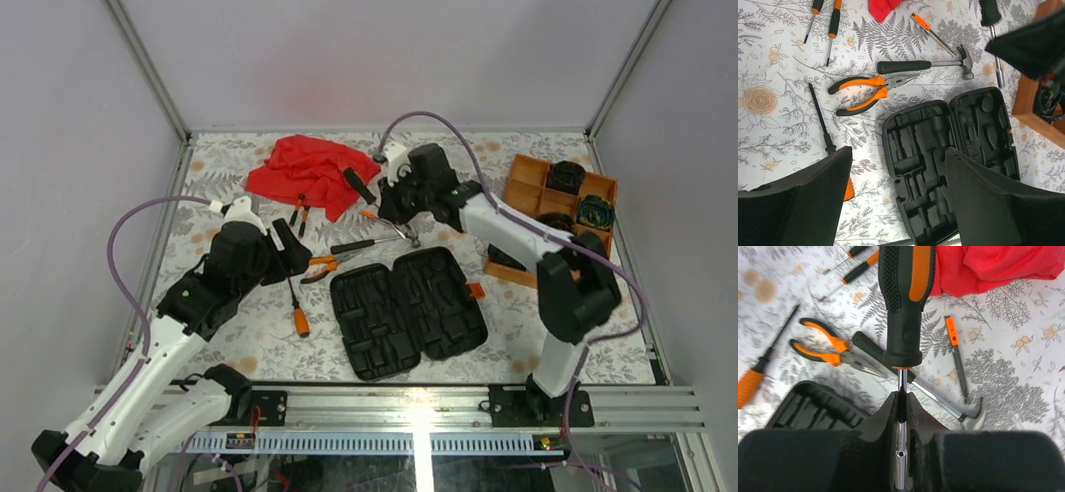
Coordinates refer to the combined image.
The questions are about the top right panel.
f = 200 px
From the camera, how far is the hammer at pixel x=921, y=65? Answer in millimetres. 372 millimetres.
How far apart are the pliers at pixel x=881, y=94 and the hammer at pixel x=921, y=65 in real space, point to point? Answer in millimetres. 103 millimetres.
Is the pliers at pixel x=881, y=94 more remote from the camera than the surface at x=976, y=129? Nope.
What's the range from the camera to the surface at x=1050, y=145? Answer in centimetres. 57.1 centimetres.
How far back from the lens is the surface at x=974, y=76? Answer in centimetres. 44.9 centimetres.
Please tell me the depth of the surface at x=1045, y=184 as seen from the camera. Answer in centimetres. 55.5 centimetres.
